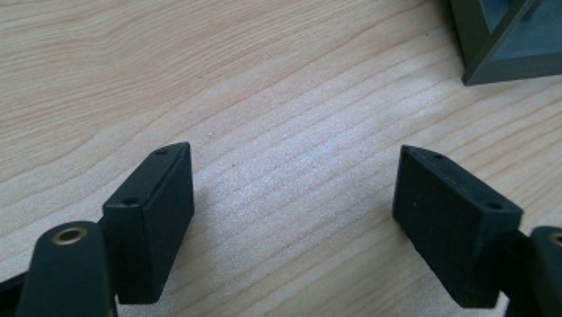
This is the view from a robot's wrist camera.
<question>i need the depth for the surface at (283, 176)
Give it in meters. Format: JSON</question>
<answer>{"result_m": 0.113}</answer>
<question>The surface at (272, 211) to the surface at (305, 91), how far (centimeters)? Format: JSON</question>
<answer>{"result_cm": 5.0}</answer>
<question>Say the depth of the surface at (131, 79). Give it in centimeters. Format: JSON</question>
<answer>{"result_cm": 12.9}</answer>
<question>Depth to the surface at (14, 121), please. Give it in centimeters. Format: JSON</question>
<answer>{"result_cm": 11.7}</answer>
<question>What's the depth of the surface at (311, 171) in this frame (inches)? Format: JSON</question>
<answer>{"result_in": 4.5}</answer>
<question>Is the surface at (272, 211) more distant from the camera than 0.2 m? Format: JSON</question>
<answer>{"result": false}</answer>
